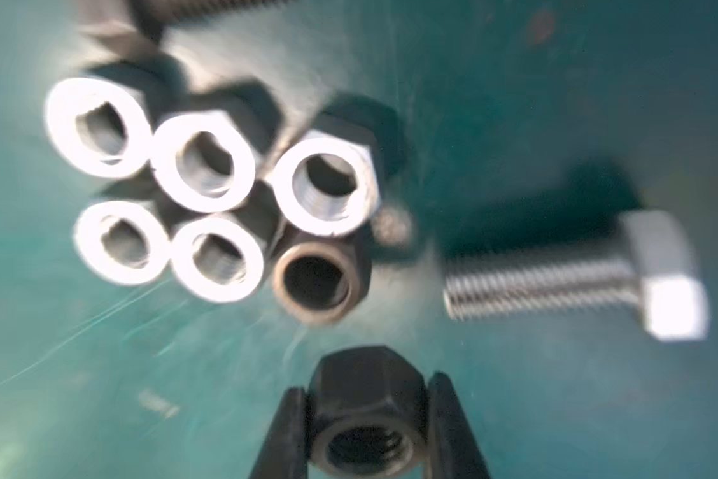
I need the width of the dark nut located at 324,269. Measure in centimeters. Approximately 2.4 centimeters
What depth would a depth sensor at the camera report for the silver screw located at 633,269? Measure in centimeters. Approximately 8.8 centimeters
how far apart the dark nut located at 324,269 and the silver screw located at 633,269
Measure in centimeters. Approximately 6.8 centimeters
